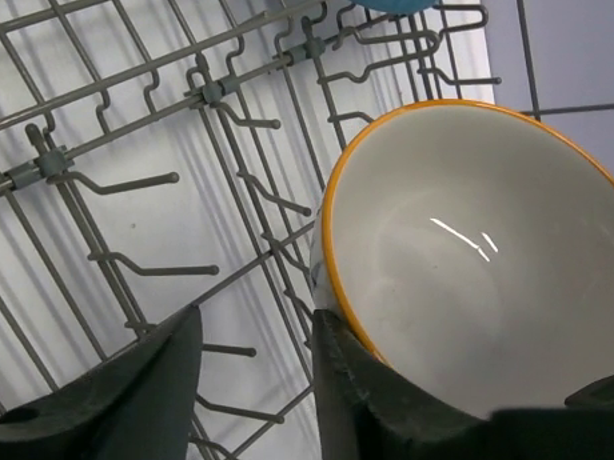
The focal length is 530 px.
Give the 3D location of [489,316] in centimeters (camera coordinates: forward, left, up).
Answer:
(19.2, -6.5, -3.1)

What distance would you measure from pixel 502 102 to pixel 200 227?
0.34 meters

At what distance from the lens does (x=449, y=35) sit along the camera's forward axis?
1.480 ft

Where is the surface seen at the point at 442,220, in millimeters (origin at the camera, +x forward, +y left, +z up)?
(202, -51, 3)

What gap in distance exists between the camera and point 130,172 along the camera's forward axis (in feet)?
1.02

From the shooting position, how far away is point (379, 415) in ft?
0.24

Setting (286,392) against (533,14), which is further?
(533,14)

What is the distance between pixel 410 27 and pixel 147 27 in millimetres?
203

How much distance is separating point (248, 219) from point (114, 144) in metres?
0.11

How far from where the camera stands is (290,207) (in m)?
0.37

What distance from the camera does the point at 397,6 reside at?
0.31m

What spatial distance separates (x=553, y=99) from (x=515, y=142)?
0.37 meters

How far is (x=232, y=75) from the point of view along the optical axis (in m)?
0.32

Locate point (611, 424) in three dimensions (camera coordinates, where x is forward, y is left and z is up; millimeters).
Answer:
(34, -20, -13)

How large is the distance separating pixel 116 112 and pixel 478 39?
35.2 cm

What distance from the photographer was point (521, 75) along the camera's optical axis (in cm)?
51.8

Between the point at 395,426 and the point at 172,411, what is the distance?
55 mm

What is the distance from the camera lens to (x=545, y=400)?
168 mm

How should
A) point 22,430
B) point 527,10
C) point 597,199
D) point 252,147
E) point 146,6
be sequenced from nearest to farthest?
point 22,430, point 597,199, point 146,6, point 252,147, point 527,10

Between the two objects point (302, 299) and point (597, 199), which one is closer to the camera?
point (597, 199)

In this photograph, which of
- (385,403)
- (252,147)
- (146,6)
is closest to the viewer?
(385,403)

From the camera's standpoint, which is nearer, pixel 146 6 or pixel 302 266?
pixel 146 6

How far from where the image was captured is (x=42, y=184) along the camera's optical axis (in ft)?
0.92
